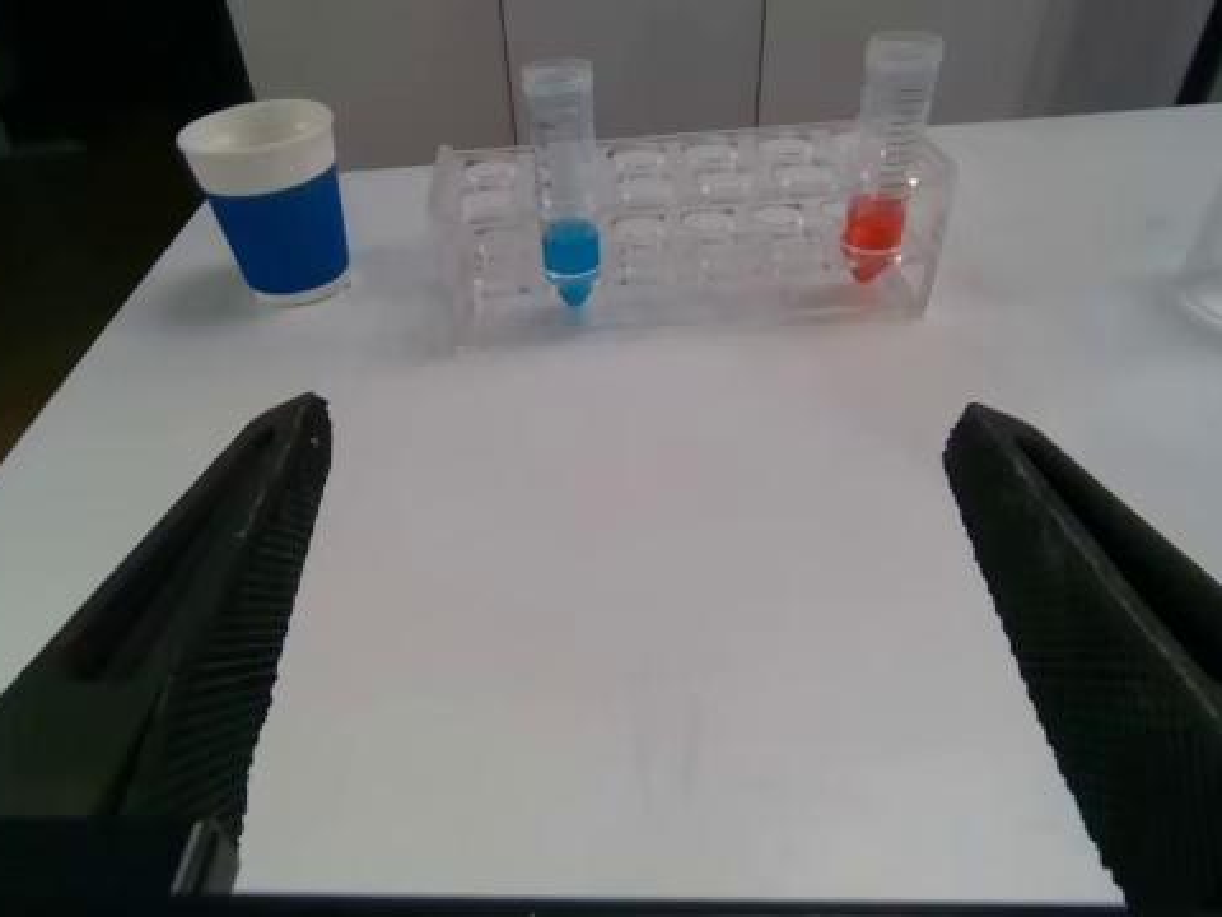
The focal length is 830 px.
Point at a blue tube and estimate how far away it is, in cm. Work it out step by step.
Position in the image: (563, 189)
Endpoints: (556, 59), (568, 306)
Size in the image = sqrt((568 - 556)^2 + (306 - 59)^2) = 247 px
True size: about 11.1 cm
Distance = focal length * true size / size in the image = 830 * 11.1 / 247 = 37.3 cm
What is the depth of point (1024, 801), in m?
0.224
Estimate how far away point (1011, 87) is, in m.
1.059
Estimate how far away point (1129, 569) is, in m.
0.086
